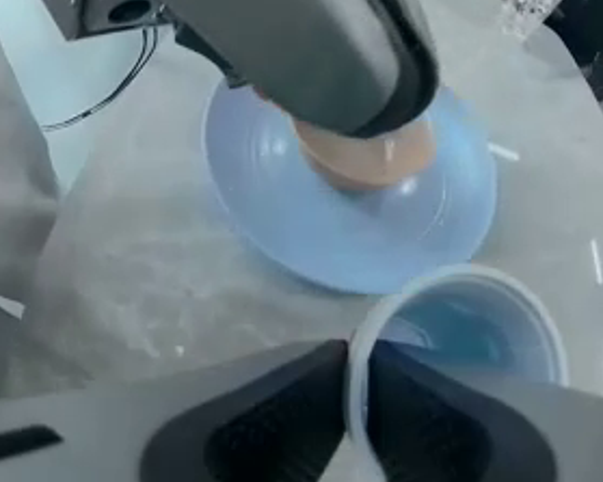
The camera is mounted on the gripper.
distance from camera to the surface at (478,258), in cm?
26.2 cm
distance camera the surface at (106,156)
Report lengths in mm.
246 mm
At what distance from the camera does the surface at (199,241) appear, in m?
0.236 m
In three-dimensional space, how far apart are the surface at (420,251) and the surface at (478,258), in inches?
2.6 in
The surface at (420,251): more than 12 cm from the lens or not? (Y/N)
Y
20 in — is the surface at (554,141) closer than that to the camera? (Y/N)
Y
